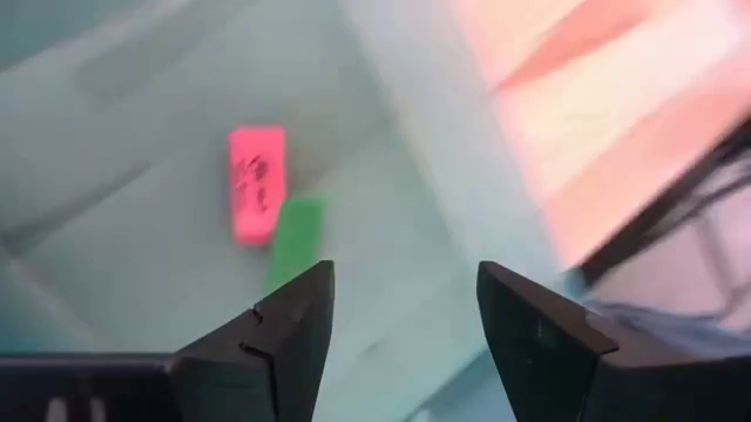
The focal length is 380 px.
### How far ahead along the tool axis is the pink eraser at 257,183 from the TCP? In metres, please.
0.066

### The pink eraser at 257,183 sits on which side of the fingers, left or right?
left

